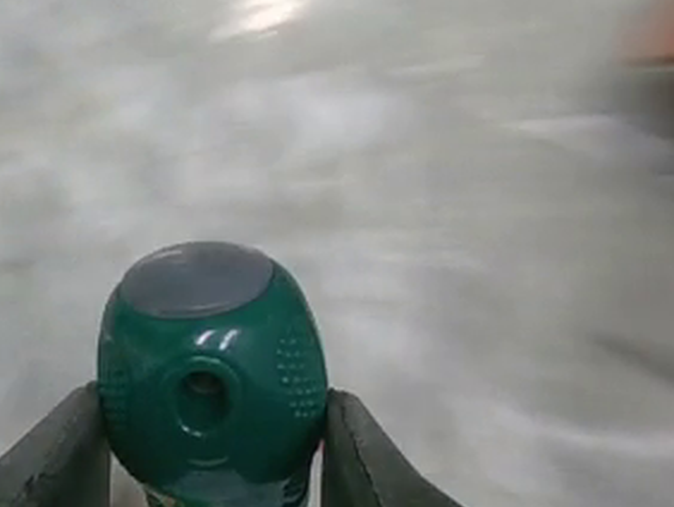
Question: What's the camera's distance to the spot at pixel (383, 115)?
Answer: Around 27.4 centimeters.

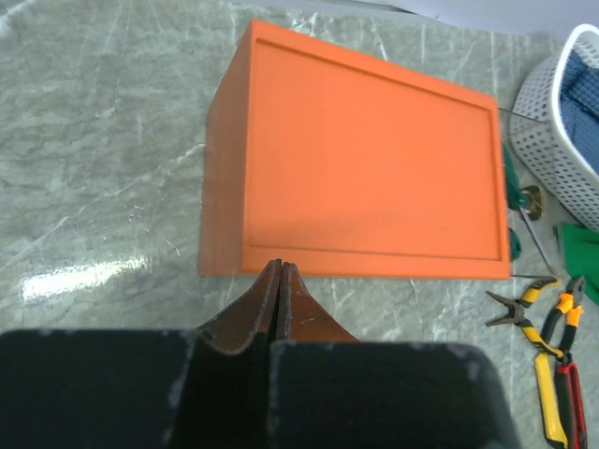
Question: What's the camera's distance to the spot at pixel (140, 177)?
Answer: Around 33.2 centimeters.

